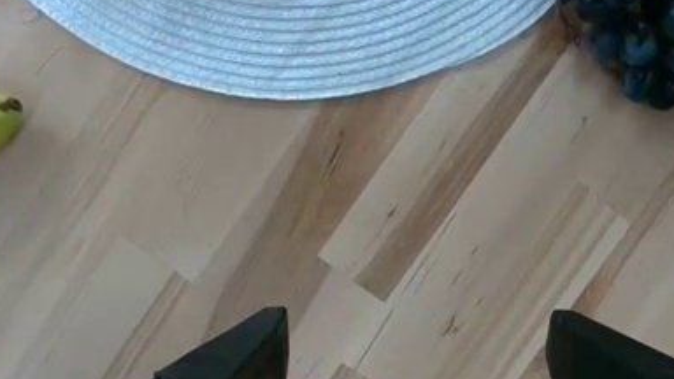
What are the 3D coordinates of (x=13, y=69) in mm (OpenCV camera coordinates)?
(-156, -57, 291)

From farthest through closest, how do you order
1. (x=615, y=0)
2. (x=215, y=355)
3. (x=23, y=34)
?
(x=23, y=34) > (x=615, y=0) > (x=215, y=355)

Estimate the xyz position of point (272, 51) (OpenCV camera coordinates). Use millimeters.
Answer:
(-31, -68, 293)

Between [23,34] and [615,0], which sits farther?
[23,34]

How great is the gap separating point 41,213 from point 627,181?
30.6 centimetres

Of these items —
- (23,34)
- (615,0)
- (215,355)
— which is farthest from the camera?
(23,34)

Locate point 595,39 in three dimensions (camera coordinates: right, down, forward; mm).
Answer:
(131, -75, 284)

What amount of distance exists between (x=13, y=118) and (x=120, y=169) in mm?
50

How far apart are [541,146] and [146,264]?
0.706 feet

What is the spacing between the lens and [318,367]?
30.0 cm

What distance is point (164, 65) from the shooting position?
11.49 inches

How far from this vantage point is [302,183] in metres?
0.297

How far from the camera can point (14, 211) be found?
0.293 meters

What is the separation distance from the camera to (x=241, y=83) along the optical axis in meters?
0.293

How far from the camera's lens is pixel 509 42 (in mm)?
296

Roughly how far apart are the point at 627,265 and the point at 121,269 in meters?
0.271

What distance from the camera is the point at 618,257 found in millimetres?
302

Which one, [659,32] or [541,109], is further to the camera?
[541,109]

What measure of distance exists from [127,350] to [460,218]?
18.8 cm

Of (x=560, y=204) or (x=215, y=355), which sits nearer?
(x=215, y=355)

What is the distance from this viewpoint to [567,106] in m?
0.298

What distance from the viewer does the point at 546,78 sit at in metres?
0.297

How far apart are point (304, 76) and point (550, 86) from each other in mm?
128
